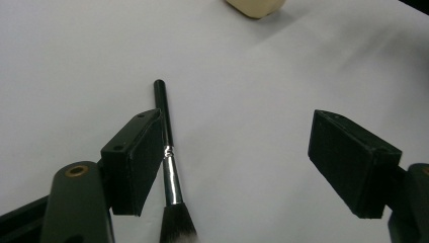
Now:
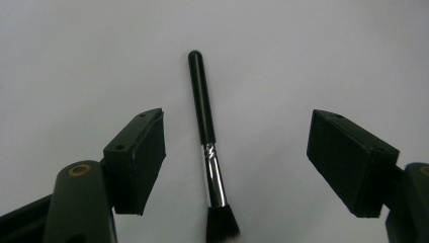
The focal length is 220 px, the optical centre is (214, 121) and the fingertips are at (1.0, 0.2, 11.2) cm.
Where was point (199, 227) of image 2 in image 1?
[154, 232]
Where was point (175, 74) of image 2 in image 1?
[141, 96]
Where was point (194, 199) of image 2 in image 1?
[151, 204]
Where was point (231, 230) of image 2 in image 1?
[185, 226]
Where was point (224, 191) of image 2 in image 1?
[179, 190]
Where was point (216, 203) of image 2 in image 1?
[170, 199]
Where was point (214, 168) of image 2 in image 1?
[168, 166]
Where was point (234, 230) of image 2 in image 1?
[188, 227]
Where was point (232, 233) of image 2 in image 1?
[186, 229]
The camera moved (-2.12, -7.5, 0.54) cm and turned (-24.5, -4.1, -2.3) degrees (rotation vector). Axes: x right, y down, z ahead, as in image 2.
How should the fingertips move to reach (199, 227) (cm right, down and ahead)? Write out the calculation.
In image 1: (154, 232)
Lens distortion: small
Corrected for the turn = (154, 232) rotated by (24.5, 4.1, 2.3) degrees = (174, 127)
Parallax in y = 127 - 227 = -100 px
Pixels from centre = 127 - 121 = 6 px
Depth = (focal length * move down - pixels from centre * move ahead) / parallax = (220 * (-7.5) - 6 * 0.54) / (-100) = (-1650 - 3.24) / (-100) = -1653.24 / (-100) = 16.5 cm
Right of the camera = (x - centre x) * depth / focal length = (199 - 214) * 16.5 / 220 = -1.1 cm
Down from the camera = (y - centre y) * depth / focal length = (227 - 121) * 16.5 / 220 = 8.0 cm
Offset = (right, down, depth) - fingertips = (-1.1, 8.0, 16.5) - (1.0, 0.2, 11.2) = (-2.1, 7.8, 5.3) cm
Is that point where the fingertips would close? no
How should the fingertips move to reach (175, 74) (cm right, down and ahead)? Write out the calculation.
In image 1: (141, 96)
Lens distortion: small
Corrected for the turn = (141, 96) rotated by (24.5, 4.1, 2.3) degrees = (151, -12)
Parallax in y = -12 - 74 = -86 px
Pixels from centre = -12 - 121 = -133 px
Depth = (focal length * move down - pixels from centre * move ahead) / parallax = (220 * (-7.5) - (-133) * 0.54) / (-86) = (-1650 - (-71.82)) / (-86) = -1578.18 / (-86) = 18.4 cm
Right of the camera = (x - centre x) * depth / focal length = (175 - 214) * 18.4 / 220 = -3.3 cm
Down from the camera = (y - centre y) * depth / focal length = (74 - 121) * 18.4 / 220 = -3.9 cm
Offset = (right, down, depth) - fingertips = (-3.3, -3.9, 18.4) - (1.0, 0.2, 11.2) = (-4.3, -4.1, 7.2) cm
Is that point where the fingertips would close? no
